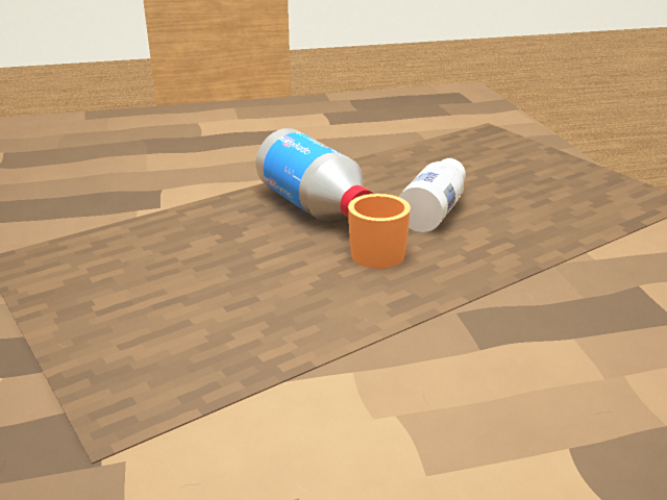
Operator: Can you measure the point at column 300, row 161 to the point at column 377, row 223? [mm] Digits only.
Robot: 121
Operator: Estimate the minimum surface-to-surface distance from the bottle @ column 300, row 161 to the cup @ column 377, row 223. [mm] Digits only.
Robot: 8
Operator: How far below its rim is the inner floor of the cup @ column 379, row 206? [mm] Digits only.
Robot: 42
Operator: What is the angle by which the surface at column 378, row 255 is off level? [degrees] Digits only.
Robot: 85
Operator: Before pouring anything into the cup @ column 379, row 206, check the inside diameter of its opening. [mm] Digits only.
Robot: 43
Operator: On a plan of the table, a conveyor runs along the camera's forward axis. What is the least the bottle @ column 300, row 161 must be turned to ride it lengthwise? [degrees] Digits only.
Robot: 34
